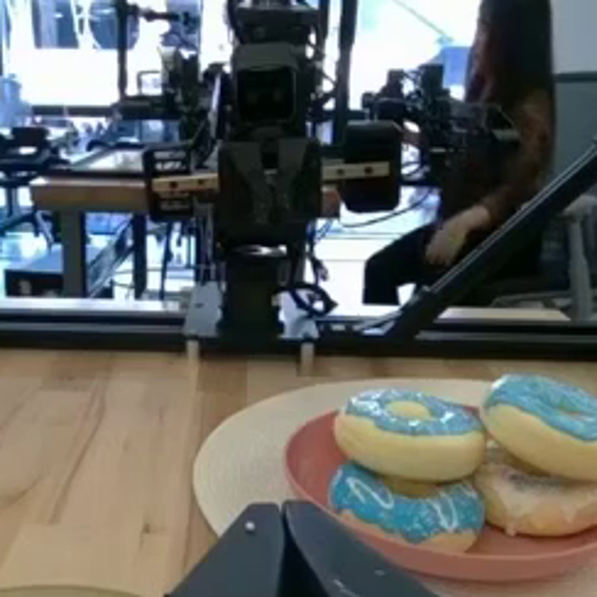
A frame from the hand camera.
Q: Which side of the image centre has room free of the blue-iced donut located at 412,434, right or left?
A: left
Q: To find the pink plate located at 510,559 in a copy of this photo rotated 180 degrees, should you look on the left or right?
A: left
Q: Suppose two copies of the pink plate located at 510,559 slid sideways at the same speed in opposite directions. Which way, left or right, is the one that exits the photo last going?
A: left
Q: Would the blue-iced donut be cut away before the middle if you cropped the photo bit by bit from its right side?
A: yes
